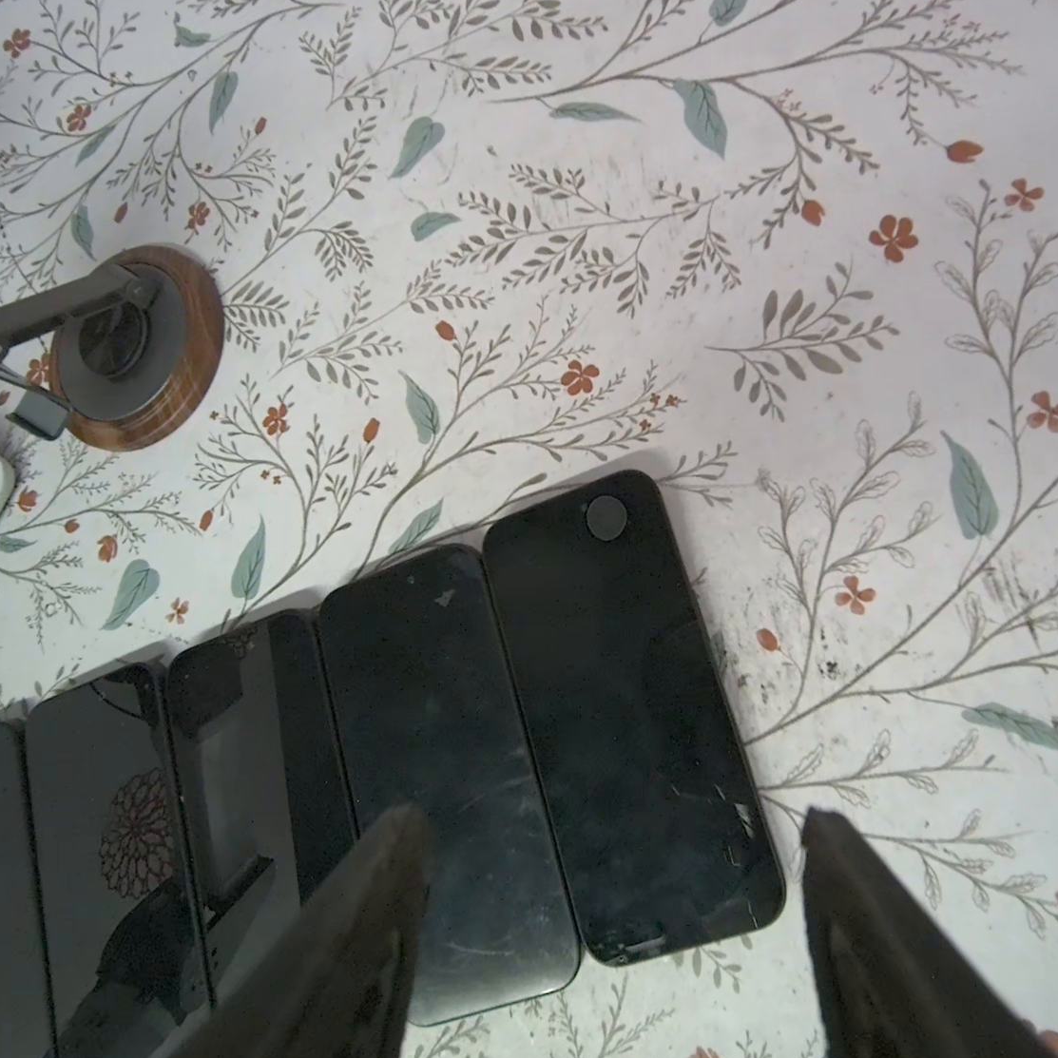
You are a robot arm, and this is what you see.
If a laser pointer's dot moved from the wooden disc at x=122, y=434 to the phone at x=629, y=723 on a screen displaying this picture, would it travel right or left? right
If image x increased to the left instead, would the x of the wooden disc at x=122, y=434 minus the x of the phone at x=629, y=723 be positive or negative? positive
